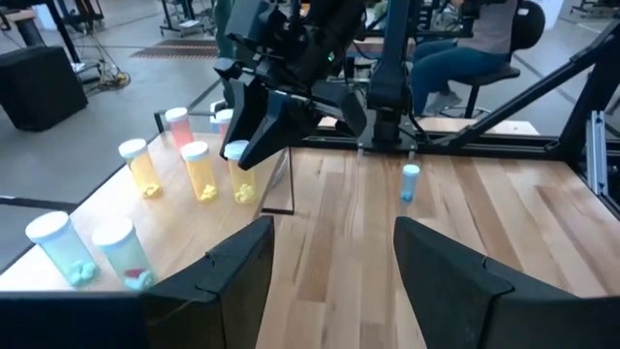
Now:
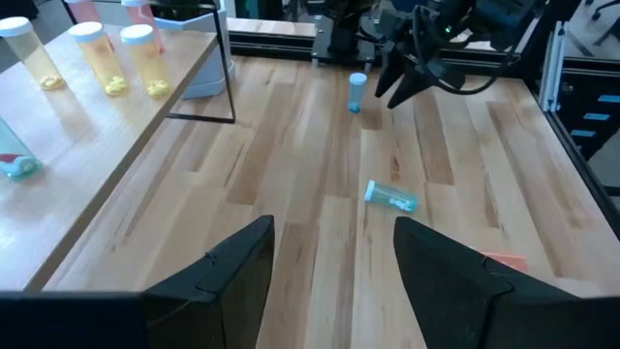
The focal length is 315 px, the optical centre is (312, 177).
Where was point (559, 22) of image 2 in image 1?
[594, 112]
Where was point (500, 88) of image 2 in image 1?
[545, 171]
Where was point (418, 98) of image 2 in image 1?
[467, 184]
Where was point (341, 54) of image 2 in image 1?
[385, 144]
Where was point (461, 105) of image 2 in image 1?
[510, 188]
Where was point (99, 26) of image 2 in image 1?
[205, 146]
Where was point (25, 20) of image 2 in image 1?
[144, 143]
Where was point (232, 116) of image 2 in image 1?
[291, 208]
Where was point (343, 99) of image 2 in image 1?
[394, 188]
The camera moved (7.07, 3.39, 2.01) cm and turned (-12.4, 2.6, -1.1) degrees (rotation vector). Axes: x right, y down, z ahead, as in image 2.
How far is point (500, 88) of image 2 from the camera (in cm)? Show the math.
Same point in image 1: (545, 171)
Lens distortion: small
Without the rotation = (545, 171) rotated by (12.4, -2.6, 1.1) degrees = (530, 107)
Shift in x = 530 - 500 = 30 px
Pixels from centre = 530 - 312 = 218 px
Depth = (focal length * move right - pixels from centre * move ahead) / shift = (315 * 7.07 - 218 * 2.01) / 30 = (2227.05 - 438.18) / 30 = 1788.87 / 30 = 59.6 cm
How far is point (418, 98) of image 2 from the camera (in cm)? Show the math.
Same point in image 1: (467, 184)
Lens distortion: small
Without the rotation = (467, 184) rotated by (12.4, -2.6, 1.1) degrees = (453, 118)
Shift in x = 453 - 418 = 35 px
Pixels from centre = 453 - 312 = 141 px
Depth = (focal length * move right - pixels from centre * move ahead) / shift = (315 * 7.07 - 141 * 2.01) / 35 = (2227.05 - 283.41) / 35 = 1943.64 / 35 = 55.5 cm
